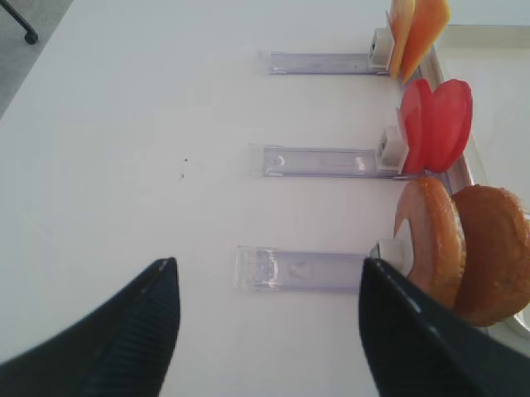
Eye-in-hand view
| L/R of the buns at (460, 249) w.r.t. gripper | Right. |
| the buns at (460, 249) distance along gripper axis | 101 millimeters. |
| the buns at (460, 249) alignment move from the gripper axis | Right 112 millimeters, then down 53 millimeters. |
